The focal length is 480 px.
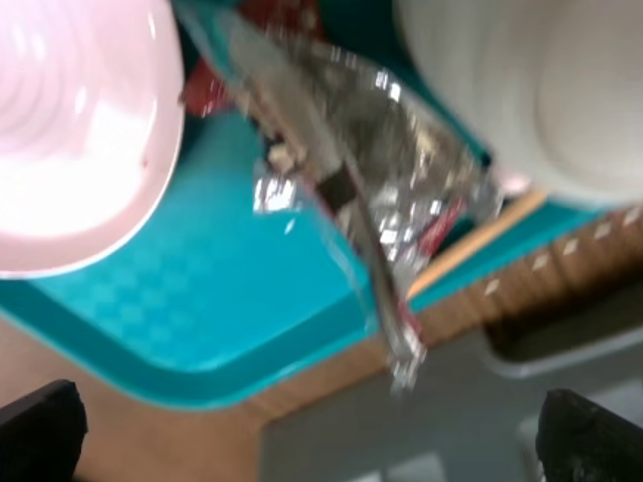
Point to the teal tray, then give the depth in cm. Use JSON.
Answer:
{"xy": [179, 311], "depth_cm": 23.7}

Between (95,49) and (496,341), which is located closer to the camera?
(95,49)

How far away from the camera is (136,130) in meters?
0.175

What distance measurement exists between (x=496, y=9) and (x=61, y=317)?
237 millimetres

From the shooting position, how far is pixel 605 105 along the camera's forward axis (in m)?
0.082

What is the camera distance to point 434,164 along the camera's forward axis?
14.7 centimetres

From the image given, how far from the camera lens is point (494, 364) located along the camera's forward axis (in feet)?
0.702

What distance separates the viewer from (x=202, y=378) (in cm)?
26.4

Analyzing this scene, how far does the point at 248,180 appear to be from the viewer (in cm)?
19.1

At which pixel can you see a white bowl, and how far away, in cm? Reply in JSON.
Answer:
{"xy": [592, 75], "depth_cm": 7.9}

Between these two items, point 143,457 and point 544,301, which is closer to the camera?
point 544,301

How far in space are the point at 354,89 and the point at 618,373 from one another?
143 mm

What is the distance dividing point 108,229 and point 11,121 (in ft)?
0.173

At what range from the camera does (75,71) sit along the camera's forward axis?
0.538ft

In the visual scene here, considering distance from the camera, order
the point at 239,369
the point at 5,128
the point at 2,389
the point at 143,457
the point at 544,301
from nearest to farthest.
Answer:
1. the point at 5,128
2. the point at 544,301
3. the point at 239,369
4. the point at 2,389
5. the point at 143,457

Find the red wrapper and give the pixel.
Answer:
[356, 149]

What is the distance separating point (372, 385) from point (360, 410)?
0.014 m

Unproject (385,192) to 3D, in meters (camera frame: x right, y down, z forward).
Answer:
(0.019, -0.015, 0.144)

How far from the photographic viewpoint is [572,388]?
0.606ft

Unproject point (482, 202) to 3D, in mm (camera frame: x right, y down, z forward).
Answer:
(60, -14, 178)

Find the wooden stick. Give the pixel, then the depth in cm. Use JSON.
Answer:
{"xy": [477, 243], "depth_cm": 18.7}
